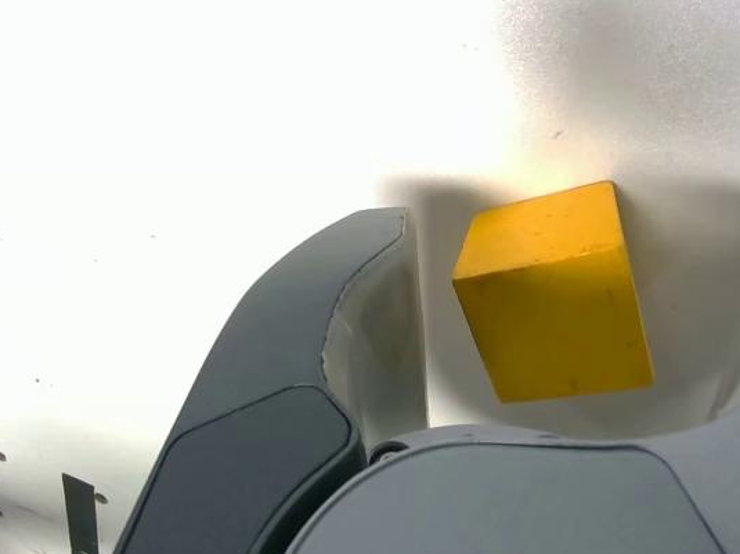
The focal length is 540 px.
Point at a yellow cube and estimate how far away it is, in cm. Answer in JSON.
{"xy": [544, 286], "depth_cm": 12.3}
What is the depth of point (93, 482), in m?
0.297
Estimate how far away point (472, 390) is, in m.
0.198
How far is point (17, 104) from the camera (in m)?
0.184
